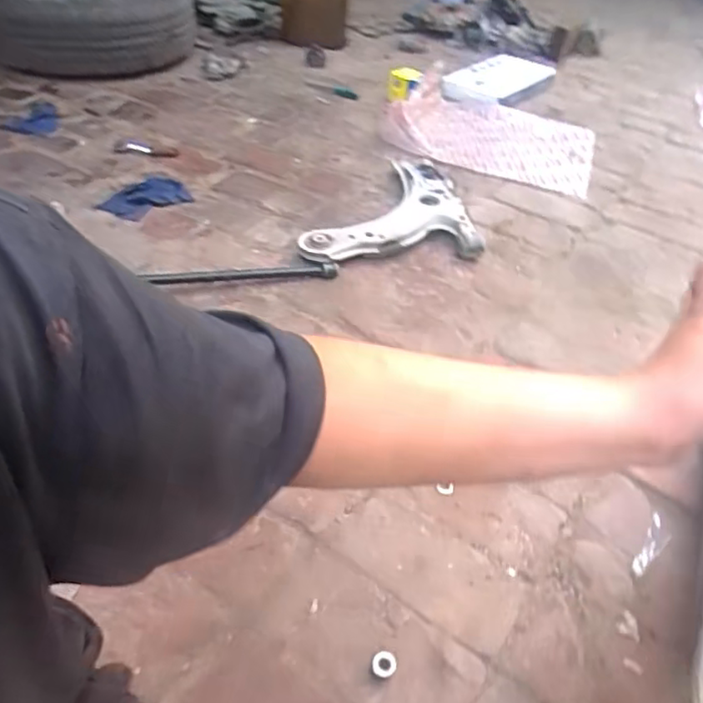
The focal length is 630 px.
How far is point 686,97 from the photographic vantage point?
1.945 meters

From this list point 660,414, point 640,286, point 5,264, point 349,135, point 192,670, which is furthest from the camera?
point 349,135

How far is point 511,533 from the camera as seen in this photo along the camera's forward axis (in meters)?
0.774

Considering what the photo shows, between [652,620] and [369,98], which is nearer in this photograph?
[652,620]

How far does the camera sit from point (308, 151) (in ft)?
5.184

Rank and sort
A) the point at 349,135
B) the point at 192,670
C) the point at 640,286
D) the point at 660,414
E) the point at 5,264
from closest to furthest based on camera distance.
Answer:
the point at 5,264 < the point at 660,414 < the point at 192,670 < the point at 640,286 < the point at 349,135

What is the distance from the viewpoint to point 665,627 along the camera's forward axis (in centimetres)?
69.8

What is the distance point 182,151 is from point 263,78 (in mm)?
483

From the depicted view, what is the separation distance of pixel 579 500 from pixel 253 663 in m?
0.461

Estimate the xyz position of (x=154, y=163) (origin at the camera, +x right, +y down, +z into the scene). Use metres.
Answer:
(-0.433, -0.414, 1.435)

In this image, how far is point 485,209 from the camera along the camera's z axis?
1389 mm

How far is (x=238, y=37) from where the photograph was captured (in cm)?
206.0

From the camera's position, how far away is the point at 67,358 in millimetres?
236

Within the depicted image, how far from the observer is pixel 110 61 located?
5.706 ft

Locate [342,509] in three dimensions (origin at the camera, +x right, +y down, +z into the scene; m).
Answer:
(-0.010, 0.198, 0.787)

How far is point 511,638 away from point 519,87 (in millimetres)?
1637

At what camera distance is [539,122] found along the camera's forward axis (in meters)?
1.693

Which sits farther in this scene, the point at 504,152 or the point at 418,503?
the point at 504,152

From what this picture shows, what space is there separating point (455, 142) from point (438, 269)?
1.859ft

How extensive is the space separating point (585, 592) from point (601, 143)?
1360 mm

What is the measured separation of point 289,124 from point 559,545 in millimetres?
1246

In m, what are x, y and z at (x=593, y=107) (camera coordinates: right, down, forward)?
(0.720, -0.724, 1.871)
